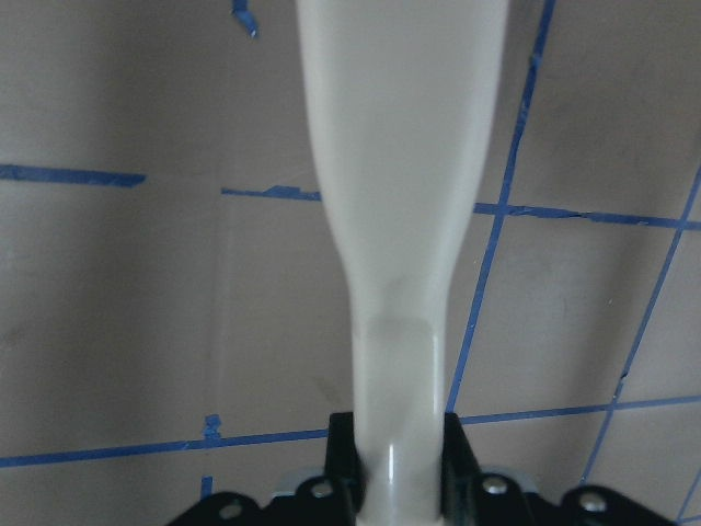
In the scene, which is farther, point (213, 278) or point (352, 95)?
point (213, 278)

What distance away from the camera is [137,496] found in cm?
45.4

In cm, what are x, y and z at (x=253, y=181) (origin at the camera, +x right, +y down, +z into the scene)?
(-7.6, -6.3, 38.6)

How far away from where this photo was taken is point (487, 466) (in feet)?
1.951

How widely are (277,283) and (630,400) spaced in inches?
19.19

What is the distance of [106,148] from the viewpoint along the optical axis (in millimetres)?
346

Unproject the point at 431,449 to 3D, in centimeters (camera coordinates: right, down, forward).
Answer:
(2.1, 4.9, 13.6)

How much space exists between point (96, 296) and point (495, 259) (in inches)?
13.63

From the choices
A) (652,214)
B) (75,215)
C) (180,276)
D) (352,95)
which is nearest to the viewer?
(352,95)

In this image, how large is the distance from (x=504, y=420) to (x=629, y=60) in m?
0.385

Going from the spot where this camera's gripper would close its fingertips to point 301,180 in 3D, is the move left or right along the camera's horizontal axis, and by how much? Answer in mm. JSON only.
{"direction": "left", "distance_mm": 53}

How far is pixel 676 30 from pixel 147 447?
23.47 inches

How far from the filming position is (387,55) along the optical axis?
0.373 feet

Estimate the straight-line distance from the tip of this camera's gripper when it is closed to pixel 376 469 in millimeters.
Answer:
26

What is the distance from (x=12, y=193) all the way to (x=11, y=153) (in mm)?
26

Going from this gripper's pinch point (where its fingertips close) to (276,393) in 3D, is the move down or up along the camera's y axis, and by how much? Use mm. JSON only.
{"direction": "down", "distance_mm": 60}

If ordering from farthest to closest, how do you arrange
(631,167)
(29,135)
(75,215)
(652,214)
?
(652,214)
(631,167)
(75,215)
(29,135)

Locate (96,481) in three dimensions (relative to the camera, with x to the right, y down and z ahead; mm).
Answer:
(-221, 186, 436)

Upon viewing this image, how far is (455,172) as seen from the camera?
0.124 m

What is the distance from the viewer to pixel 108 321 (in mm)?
389

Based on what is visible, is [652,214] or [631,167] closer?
[631,167]

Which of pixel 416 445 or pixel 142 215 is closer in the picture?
pixel 416 445

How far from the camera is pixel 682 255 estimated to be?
1.869ft

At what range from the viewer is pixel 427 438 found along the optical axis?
13.5 centimetres

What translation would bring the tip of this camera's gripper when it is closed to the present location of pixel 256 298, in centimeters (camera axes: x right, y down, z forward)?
(-9.3, -3.0, 26.1)

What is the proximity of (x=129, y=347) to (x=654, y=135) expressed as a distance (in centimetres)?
51.4

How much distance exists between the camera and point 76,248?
363mm
